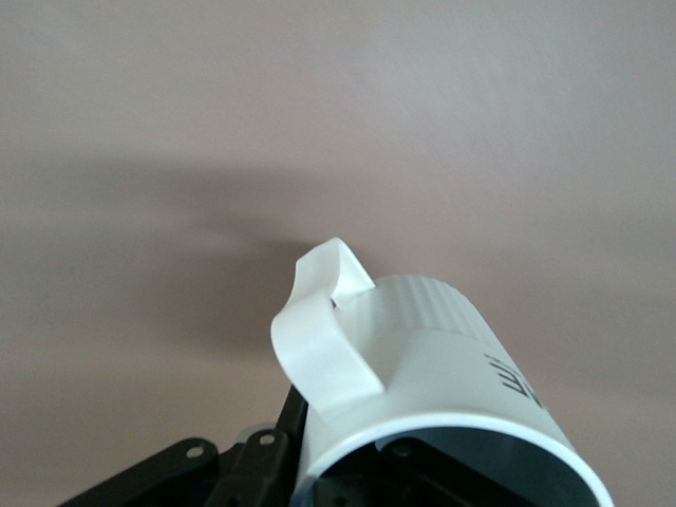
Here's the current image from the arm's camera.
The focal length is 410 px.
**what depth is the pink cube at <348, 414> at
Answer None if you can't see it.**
None

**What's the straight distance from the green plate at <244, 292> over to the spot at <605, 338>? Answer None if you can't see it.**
None

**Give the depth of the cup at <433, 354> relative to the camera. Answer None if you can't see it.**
The cup at <433, 354> sits about 12.4 centimetres away.

